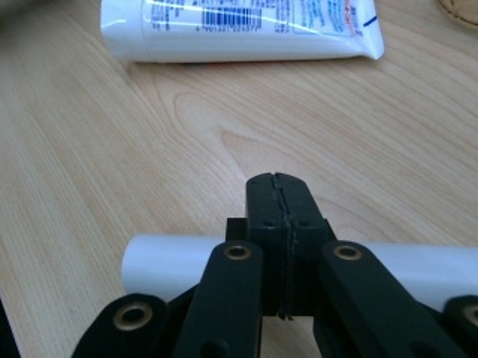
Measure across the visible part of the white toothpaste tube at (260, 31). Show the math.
Physical size ≈ 15.4 cm
Opposite edges: (102, 31), (380, 31)
Size in pixels = 380 - 102 = 278 px
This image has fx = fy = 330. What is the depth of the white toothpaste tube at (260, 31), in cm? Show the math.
Depth = focal length * physical size / size in pixels = 330 * 15.4 / 278 = 18.3 cm
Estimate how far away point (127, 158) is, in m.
0.172
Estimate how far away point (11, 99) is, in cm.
21.6
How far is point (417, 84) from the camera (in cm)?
16.3
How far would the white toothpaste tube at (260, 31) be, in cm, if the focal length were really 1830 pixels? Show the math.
Depth = focal length * physical size / size in pixels = 1830 * 15.4 / 278 = 101.4 cm
